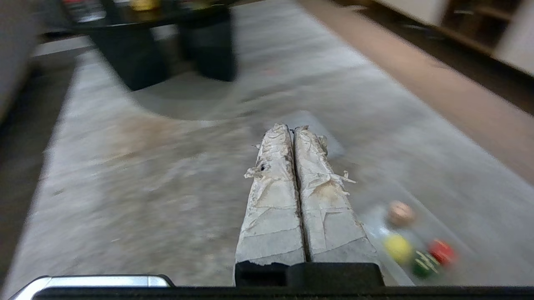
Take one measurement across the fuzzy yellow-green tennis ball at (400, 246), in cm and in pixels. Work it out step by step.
Physical size: about 5.7 cm
Endpoints: (390, 256), (407, 240)
Size in pixels = sqrt((407 - 390)^2 + (256 - 240)^2) = 23 px
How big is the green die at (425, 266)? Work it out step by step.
Physical size: about 6.0 cm
Endpoints: (424, 278), (428, 253)
Size in pixels = sqrt((428 - 424)^2 + (278 - 253)^2) = 25 px
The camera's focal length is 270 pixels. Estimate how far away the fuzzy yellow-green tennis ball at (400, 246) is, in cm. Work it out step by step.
Distance = focal length * physical size / size in pixels = 270 * 5.7 / 23 = 66.9 cm
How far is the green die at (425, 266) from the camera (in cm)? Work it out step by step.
Distance = focal length * physical size / size in pixels = 270 * 6.0 / 25 = 64.8 cm
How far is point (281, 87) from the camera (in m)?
1.277
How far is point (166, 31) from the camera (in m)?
1.778
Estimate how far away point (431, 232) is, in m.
0.712
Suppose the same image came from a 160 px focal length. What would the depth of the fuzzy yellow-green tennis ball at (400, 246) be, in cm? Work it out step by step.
Distance = focal length * physical size / size in pixels = 160 * 5.7 / 23 = 39.7 cm
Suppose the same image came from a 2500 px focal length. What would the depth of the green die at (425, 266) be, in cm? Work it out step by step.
Distance = focal length * physical size / size in pixels = 2500 * 6.0 / 25 = 600.0 cm
